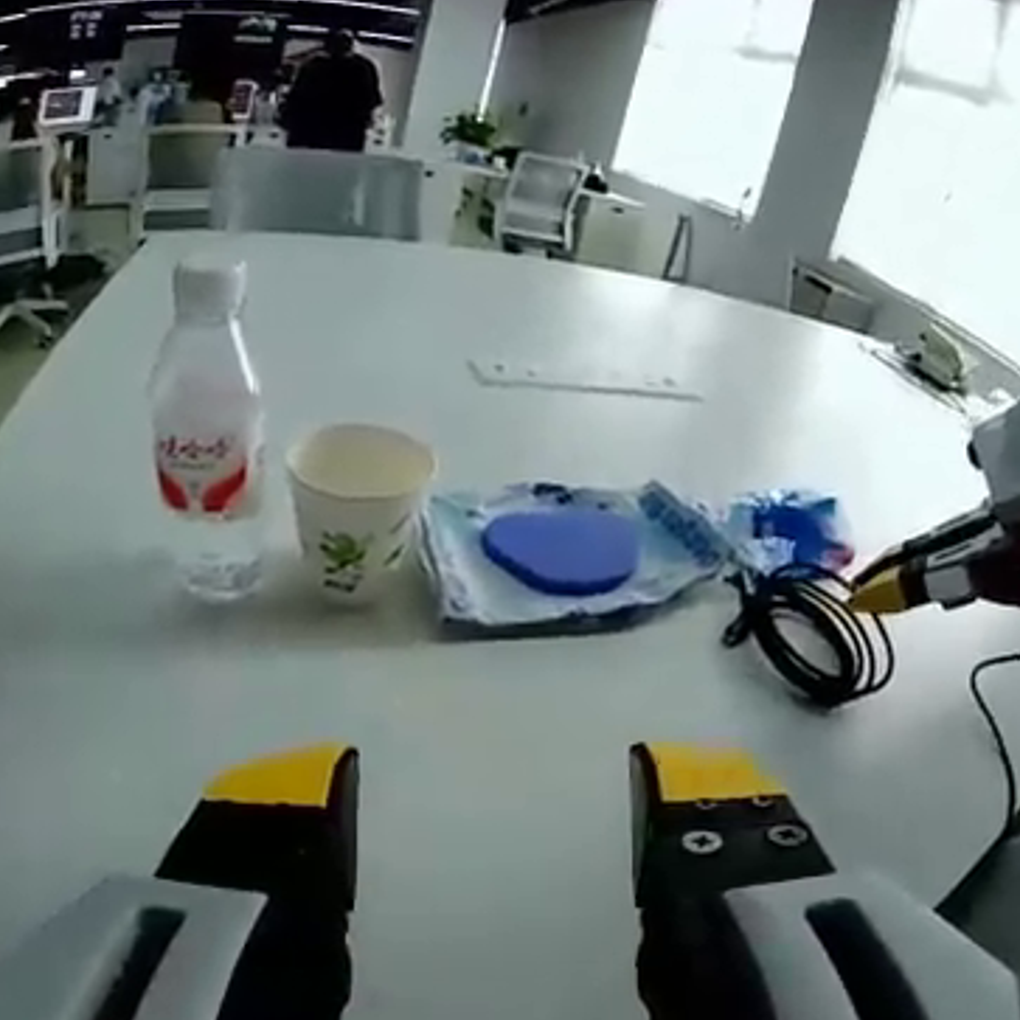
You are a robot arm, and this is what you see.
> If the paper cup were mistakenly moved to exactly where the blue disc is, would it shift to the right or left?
right
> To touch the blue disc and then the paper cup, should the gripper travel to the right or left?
left
